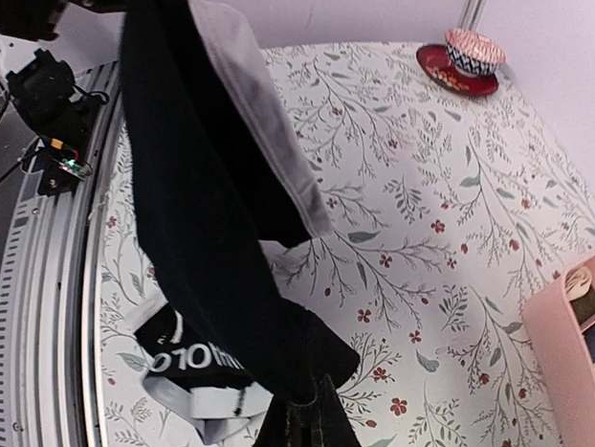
What's the 3D distance the point at <361, 101> to the point at <531, 398>? Approximately 43.9 cm
Depth estimate for the point at <425, 220>, please. Approximately 34.8 cm
What is the range offset of the point at <361, 101> behind the point at <531, 398>? Approximately 20.3 cm
Which one is closer to the lens, the point at <563, 337> or the point at <78, 79>, in this image? The point at <563, 337>
Which is the far one, the point at <469, 351> or the point at <277, 404>? The point at <469, 351>
how far the point at <78, 79> from the point at <563, 337> Approximately 82.8 cm
